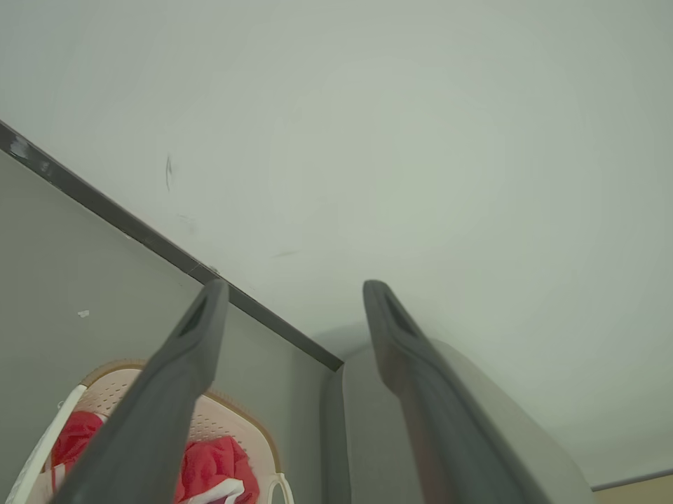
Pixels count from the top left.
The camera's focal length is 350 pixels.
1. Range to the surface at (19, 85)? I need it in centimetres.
43.9 centimetres
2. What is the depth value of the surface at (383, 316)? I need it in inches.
3.8 inches
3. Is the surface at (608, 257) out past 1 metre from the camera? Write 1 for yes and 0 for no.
0
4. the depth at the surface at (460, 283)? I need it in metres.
0.728 metres
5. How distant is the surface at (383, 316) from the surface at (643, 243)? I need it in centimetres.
77.6 centimetres
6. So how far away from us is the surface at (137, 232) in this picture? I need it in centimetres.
61.1 centimetres
